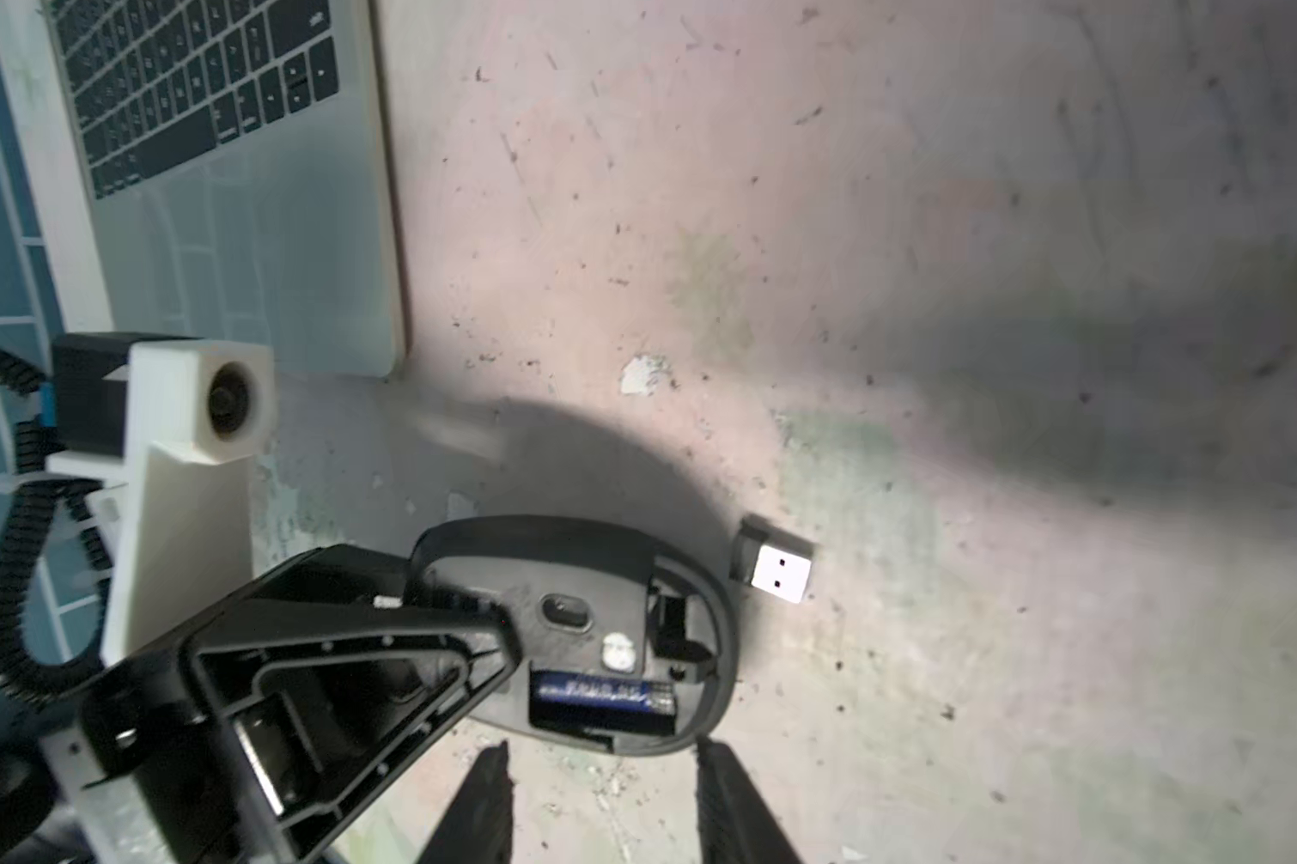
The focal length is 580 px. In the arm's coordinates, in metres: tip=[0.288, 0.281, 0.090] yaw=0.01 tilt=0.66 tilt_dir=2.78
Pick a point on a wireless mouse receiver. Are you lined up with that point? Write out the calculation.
Wireless mouse receiver: at (773, 568)
Spot straight below the gripper: (767, 579)
Offset right in the picture ~ 0.001 m
Offset up in the picture ~ 0.004 m
Picture right, in the arm's axes = (cos(yaw), sin(yaw)) = (cos(0.01), sin(0.01)) = (1.000, 0.010)
Picture up, in the arm's axes = (-sin(yaw), cos(yaw)) = (-0.010, 1.000)
Move = offset right * picture right + offset up * picture up = 0.001 * (1.000, 0.010) + 0.004 * (-0.010, 1.000) = (0.001, 0.004) m
Goal = tip + move = (0.288, 0.281) + (0.001, 0.004) = (0.289, 0.285) m
Distance to move = sqrt(0.001**2 + 0.004**2) = 0.004 m
Lined up (within 0.02 m)? 0.004 < 0.02, so yes
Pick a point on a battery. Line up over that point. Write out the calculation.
Battery: at (601, 696)
Spot straight below the gripper: (767, 579)
Offset right in the picture ~ -0.034 m
Offset up in the picture ~ -0.033 m
Picture right, in the arm's axes = (cos(yaw), sin(yaw)) = (cos(0.01), sin(0.01)) = (1.000, 0.010)
Picture up, in the arm's axes = (-sin(yaw), cos(yaw)) = (-0.010, 1.000)
Move = offset right * picture right + offset up * picture up = -0.034 * (1.000, 0.010) + (-0.033) * (-0.010, 1.000) = (-0.034, -0.033) m
Goal = tip + move = (0.288, 0.281) + (-0.034, -0.033) = (0.254, 0.248) m
Distance to move = sqrt((-0.034)**2 + (-0.033)**2) = 0.047 m
Lined up to begin with (within 0.02 m)? 0.047 >= 0.02, so no
